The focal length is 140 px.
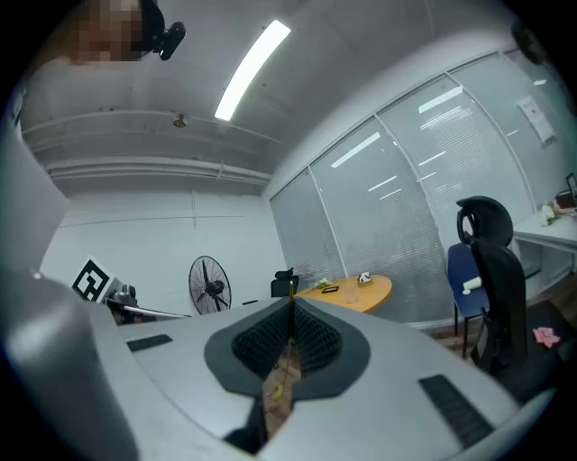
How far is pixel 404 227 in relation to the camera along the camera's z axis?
1108 millimetres

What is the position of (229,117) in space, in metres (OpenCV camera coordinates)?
(-0.745, -1.370, 1.267)

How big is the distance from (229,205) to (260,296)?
167.8 centimetres

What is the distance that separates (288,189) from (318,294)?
5.593 feet

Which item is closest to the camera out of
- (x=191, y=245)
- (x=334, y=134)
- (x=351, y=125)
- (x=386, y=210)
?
(x=386, y=210)

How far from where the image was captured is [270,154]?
2.55 meters

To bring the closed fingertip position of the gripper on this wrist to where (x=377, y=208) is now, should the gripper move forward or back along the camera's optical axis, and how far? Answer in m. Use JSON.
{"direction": "forward", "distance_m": 1.189}

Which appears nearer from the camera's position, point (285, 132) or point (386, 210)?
point (386, 210)

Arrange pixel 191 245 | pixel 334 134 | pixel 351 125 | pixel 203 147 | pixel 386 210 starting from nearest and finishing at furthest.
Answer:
pixel 386 210 → pixel 351 125 → pixel 334 134 → pixel 191 245 → pixel 203 147

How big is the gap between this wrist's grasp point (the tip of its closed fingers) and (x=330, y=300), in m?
1.09

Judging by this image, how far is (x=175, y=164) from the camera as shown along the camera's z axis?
145.5 cm

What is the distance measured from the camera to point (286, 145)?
220.1cm

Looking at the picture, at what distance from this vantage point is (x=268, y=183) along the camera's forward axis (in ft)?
8.65

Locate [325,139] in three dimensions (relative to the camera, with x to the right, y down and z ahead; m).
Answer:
(0.472, -1.274, 1.636)

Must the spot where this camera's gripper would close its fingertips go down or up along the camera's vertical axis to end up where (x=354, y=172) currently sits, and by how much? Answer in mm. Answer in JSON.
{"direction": "up", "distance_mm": 743}

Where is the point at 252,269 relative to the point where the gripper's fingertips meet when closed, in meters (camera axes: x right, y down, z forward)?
(-0.629, 0.578, 2.042)

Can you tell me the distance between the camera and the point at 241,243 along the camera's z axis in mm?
2210

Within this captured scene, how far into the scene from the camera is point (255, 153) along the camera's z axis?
240.9 centimetres

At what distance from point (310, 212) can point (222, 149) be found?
2.23 m

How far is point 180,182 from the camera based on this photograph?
1933 millimetres

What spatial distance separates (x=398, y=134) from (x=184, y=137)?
295.0 cm

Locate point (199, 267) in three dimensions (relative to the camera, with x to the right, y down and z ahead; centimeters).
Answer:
(-116.4, 46.3, 150.5)

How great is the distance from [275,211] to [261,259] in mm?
948

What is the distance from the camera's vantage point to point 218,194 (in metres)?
2.29

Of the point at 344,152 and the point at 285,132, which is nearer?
the point at 344,152

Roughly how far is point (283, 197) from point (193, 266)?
5.828ft

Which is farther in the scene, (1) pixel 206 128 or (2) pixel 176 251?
(1) pixel 206 128
